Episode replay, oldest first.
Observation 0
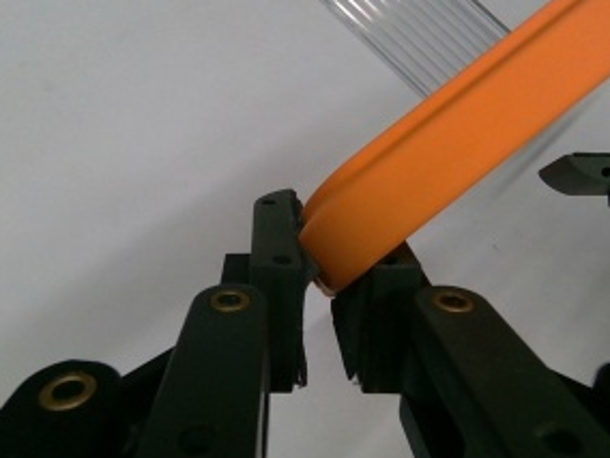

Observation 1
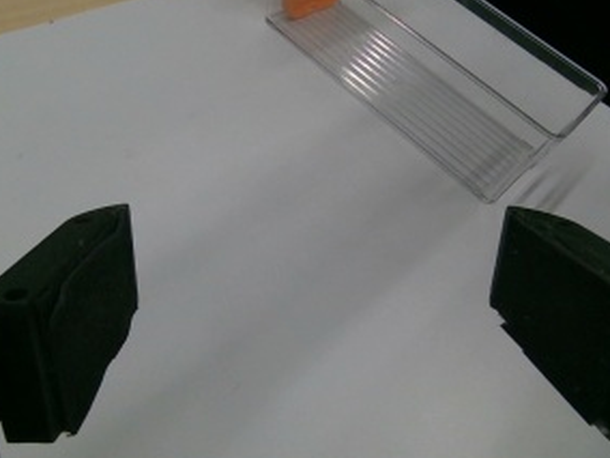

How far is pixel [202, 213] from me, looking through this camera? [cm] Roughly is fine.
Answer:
I'd estimate 29 centimeters.
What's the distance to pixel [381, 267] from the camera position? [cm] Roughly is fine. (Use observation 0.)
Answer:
Maybe 9 centimeters.
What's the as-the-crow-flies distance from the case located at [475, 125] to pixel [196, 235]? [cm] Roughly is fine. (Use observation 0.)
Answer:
18 centimeters
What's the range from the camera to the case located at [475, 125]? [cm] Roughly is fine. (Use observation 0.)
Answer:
Around 9 centimeters.
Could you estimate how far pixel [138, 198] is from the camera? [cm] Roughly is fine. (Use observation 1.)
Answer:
I'd say 28 centimeters.
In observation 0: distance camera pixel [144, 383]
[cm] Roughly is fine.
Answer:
Approximately 7 centimeters.
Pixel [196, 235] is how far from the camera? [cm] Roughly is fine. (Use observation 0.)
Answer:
Around 24 centimeters.
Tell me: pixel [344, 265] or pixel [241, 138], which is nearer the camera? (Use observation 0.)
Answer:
The nearer one is pixel [344, 265].
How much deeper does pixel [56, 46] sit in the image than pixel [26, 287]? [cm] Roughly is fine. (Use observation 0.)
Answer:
5 centimeters farther.
